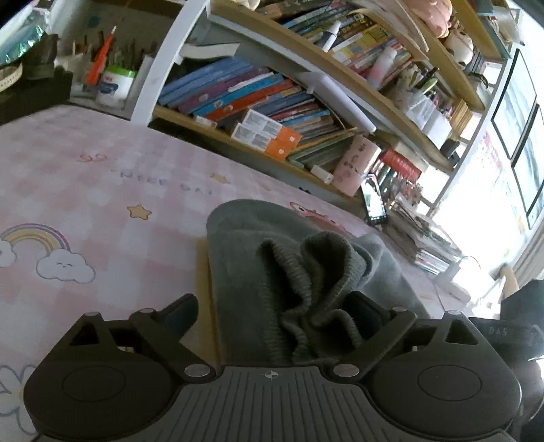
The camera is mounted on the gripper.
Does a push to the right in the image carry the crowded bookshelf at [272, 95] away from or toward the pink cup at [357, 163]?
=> Toward
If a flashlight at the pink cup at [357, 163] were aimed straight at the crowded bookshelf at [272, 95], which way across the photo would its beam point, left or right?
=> Left
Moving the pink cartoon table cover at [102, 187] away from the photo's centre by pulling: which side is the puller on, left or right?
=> Left
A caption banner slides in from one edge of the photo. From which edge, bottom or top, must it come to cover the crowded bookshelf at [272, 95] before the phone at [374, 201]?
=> Top
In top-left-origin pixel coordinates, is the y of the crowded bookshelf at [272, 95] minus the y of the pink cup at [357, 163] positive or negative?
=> Negative
